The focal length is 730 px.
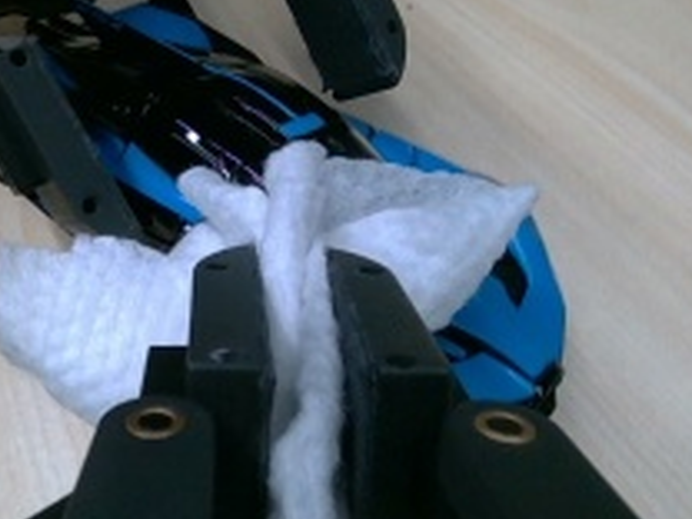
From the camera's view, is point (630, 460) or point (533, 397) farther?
point (630, 460)

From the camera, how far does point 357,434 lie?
0.256 ft

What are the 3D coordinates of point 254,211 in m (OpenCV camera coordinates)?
(-0.013, -0.007, 0.101)

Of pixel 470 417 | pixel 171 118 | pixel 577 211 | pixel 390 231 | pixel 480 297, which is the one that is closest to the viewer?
pixel 470 417

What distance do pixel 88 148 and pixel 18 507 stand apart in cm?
8.0

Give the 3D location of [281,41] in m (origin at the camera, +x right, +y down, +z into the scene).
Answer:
(-0.020, -0.067, 0.221)

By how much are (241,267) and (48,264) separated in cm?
2.7

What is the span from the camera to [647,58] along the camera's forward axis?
21.3cm

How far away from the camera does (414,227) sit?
94mm

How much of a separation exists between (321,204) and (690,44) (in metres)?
0.16

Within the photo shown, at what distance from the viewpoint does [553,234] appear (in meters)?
0.18

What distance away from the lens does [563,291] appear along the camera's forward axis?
0.17 meters

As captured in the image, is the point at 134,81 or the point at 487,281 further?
the point at 134,81

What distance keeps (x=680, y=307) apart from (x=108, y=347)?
0.13 meters

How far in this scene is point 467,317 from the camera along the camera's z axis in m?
0.12

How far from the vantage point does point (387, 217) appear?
0.311ft

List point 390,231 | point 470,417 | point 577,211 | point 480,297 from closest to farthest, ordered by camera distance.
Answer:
point 470,417
point 390,231
point 480,297
point 577,211

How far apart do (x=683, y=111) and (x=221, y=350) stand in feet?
0.55

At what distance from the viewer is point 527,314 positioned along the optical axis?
127 mm

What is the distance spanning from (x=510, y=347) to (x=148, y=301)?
58 mm

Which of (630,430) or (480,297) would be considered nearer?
(480,297)

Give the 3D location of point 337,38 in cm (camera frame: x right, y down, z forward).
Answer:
(-0.2, -4.8, 15.9)

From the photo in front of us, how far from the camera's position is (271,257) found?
9.3 centimetres
